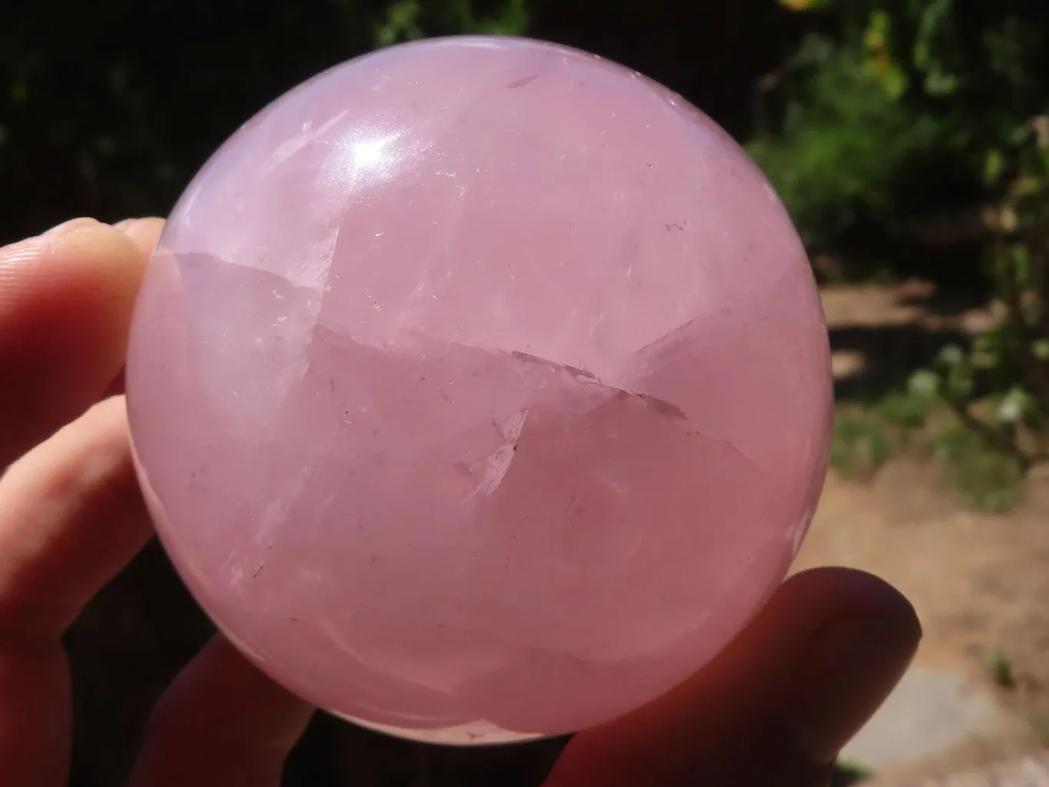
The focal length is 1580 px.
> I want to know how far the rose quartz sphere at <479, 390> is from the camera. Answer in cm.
13.9 cm.
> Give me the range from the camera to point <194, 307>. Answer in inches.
5.7 in.
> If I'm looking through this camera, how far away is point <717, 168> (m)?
0.146 m.
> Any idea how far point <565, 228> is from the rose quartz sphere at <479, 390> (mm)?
16 mm.
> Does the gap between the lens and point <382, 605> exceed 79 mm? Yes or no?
Yes.
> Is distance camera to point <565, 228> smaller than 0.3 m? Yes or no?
Yes.
